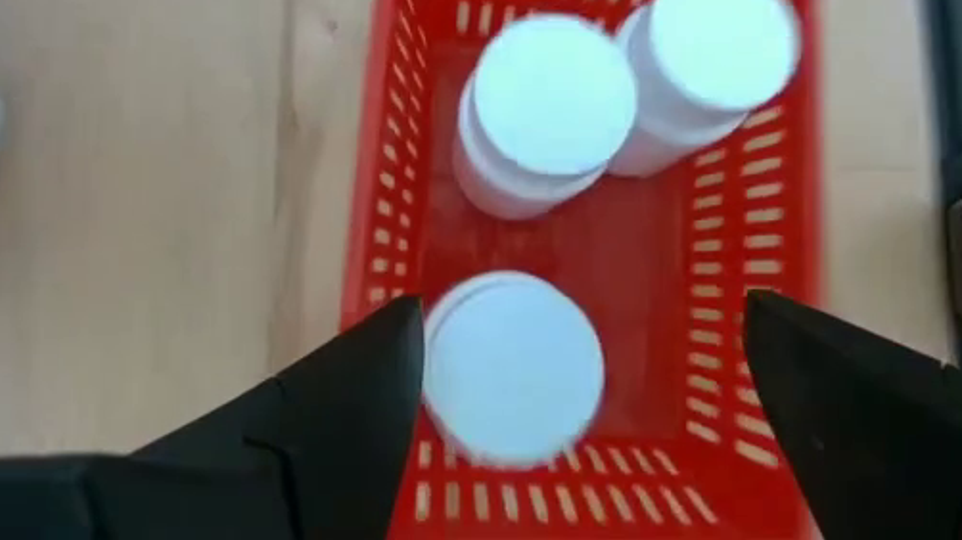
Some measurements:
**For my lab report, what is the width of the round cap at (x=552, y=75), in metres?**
Roughly 0.035 m.

